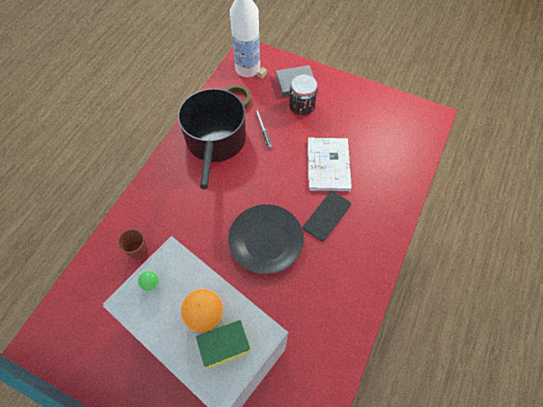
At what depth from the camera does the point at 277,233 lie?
1185 mm

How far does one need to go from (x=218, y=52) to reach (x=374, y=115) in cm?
147.5

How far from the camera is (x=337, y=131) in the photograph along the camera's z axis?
136.1cm

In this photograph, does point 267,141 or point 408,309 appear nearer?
point 267,141

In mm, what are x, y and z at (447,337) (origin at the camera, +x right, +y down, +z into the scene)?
(741, 562, 1757)

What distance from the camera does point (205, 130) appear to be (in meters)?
1.36

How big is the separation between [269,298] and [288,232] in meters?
0.19

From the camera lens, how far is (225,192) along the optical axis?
1.25 m

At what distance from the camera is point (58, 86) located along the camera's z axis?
2417 mm

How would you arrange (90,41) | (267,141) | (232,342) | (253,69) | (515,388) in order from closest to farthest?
(232,342), (267,141), (253,69), (515,388), (90,41)

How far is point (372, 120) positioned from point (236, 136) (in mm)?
468

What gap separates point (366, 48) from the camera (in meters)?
2.56

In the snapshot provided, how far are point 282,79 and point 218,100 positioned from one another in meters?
0.25

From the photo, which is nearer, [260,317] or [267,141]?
[260,317]

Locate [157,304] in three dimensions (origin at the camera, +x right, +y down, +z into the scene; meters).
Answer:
(-0.237, 0.211, 0.868)

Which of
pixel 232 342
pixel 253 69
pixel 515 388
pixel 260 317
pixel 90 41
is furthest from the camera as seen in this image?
pixel 90 41

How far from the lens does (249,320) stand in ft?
2.80

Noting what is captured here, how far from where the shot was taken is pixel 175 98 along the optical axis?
7.781ft

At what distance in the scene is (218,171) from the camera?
128.8 cm

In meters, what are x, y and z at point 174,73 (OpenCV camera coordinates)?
(-0.573, -0.768, 2.464)

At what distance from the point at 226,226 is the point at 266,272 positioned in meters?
0.19

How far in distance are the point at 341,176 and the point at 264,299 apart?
0.44 m
